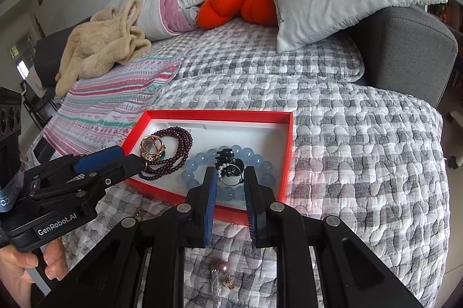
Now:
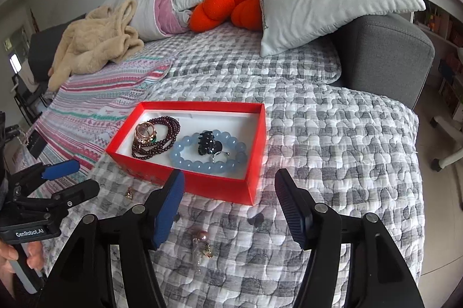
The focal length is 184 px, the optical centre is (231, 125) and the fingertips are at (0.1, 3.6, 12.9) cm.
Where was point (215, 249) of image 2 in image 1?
[237, 280]
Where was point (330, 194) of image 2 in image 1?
[363, 213]
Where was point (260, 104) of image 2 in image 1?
[287, 112]
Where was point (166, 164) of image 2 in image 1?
[176, 187]
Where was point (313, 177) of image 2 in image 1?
[345, 195]
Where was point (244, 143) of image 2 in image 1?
[271, 162]
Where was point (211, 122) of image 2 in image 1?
[229, 135]
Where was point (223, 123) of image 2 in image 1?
[243, 136]
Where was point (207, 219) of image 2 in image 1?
[227, 247]
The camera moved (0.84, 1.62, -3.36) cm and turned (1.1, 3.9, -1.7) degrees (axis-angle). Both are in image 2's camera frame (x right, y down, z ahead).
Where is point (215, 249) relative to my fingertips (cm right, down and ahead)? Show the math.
Match in image 1: (237, 280)
Lens distortion: too large to triangulate
Depth by eye ≈ 14.8 cm
Right of the camera ≈ -1.5 cm
Down from the camera ≈ 11.9 cm
Offset = (right, down, depth) - fingertips = (-1.5, 11.9, 14.8) - (0.1, 3.6, 12.9) = (-1.6, 8.3, 1.9) cm
Between the fingers? no
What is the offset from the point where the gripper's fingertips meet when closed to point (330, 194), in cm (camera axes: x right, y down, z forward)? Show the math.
Match in image 1: (363, 213)
Lens distortion: too large to triangulate
Depth by eye ≈ 16.4 cm
Right of the camera ≈ 10.5 cm
Down from the camera ≈ 7.3 cm
Offset = (right, down, depth) - fingertips = (10.5, 7.3, 16.4) - (0.1, 3.6, 12.9) = (10.4, 3.7, 3.5) cm
Between the fingers? no
